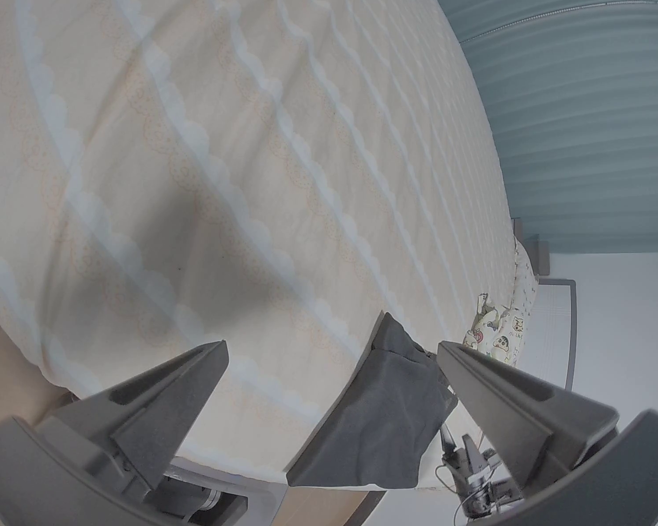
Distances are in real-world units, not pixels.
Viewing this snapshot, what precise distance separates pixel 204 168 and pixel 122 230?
0.06m

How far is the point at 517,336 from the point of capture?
516 mm

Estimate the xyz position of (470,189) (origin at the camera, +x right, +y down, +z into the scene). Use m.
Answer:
(0.353, -0.175, 0.495)

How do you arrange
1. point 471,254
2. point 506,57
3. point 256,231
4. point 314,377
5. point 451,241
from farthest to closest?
point 506,57
point 471,254
point 451,241
point 314,377
point 256,231

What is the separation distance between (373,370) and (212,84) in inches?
11.14

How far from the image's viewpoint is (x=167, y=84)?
9.4 cm

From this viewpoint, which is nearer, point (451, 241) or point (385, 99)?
point (385, 99)

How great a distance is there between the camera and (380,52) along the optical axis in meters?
0.23

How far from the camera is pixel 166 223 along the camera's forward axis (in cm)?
11.0

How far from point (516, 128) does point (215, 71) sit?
1.61m

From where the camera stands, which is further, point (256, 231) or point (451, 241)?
point (451, 241)

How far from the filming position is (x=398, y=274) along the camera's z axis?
271 mm

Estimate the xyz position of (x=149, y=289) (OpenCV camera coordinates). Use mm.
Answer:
(-99, 17, 107)

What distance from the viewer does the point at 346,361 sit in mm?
220

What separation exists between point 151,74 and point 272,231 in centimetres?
13.1

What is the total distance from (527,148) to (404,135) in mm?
1438

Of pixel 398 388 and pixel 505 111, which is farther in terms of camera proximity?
pixel 505 111

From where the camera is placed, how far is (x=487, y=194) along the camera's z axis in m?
0.66

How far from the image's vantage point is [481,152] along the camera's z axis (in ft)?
2.10

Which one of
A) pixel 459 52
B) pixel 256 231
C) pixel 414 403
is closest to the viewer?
pixel 256 231

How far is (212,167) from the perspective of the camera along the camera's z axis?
123 millimetres

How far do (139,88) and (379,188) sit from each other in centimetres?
22.6

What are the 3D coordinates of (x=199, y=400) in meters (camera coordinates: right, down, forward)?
(-0.051, 0.056, 0.077)
